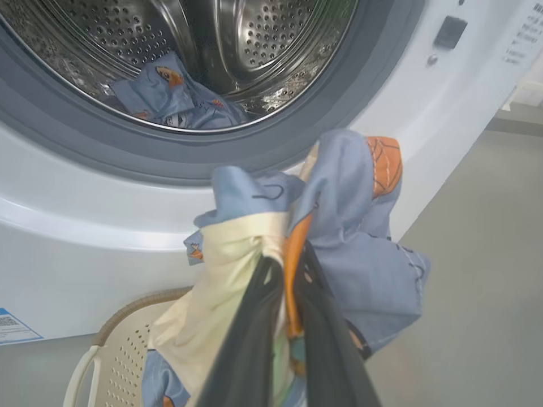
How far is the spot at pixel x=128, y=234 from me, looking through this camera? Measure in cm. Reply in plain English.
Measured from the camera, the spot at pixel x=128, y=234 is 29.4 cm away.

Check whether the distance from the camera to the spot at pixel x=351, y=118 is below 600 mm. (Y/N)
Y

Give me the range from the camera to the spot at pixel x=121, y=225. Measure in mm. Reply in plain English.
Looking through the camera, the spot at pixel x=121, y=225 is about 289 mm away.

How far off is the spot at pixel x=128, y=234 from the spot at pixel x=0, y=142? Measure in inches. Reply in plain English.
Measured in 3D, the distance from the spot at pixel x=0, y=142 to the spot at pixel x=128, y=234 is 5.0 in.

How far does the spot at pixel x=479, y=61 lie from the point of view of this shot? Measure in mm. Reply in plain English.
The depth of the spot at pixel x=479, y=61 is 222 mm.

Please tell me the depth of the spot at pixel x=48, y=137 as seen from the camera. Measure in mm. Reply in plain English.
In camera coordinates, the spot at pixel x=48, y=137 has a depth of 210 mm.

